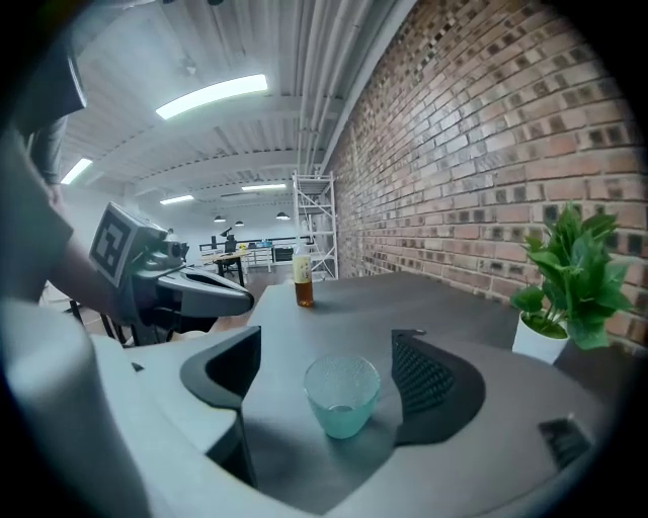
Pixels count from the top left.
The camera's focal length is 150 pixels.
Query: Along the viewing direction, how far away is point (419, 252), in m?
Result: 0.732 m
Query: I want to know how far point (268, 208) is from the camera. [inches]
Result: 171.6 in
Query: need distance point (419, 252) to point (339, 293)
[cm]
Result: 49.6 cm
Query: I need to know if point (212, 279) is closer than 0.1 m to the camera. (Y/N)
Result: N
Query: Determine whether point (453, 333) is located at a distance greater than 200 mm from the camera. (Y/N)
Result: Y
